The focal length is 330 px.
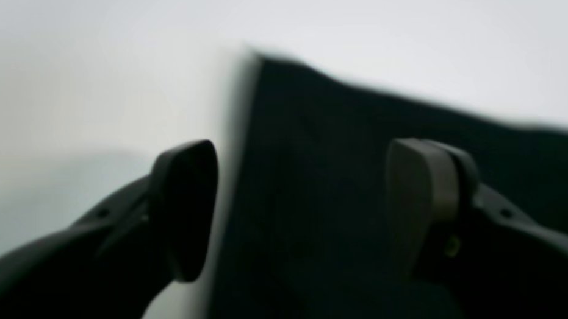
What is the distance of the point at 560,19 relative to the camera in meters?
0.204

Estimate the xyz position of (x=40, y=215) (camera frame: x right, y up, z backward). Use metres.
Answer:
(-0.121, -0.029, -0.173)

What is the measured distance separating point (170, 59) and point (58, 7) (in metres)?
0.086

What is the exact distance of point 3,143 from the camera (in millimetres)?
190

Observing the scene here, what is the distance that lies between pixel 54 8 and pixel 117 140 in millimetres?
107

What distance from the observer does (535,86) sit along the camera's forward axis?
0.187 metres

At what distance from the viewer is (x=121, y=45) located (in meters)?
0.211

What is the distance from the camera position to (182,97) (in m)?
0.196

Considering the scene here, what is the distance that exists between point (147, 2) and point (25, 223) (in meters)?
0.147

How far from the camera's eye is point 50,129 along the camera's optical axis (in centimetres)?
19.3

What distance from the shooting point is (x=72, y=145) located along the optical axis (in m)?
0.189

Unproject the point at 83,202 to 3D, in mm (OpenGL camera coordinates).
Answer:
(-101, -22, -175)

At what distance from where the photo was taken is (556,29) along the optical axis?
0.201 metres

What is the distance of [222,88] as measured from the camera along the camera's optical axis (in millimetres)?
197

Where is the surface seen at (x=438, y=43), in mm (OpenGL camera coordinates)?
(96, 72, -203)

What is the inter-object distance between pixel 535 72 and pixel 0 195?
304mm

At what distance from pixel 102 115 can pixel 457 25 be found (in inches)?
8.61

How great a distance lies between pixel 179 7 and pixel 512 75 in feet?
0.682
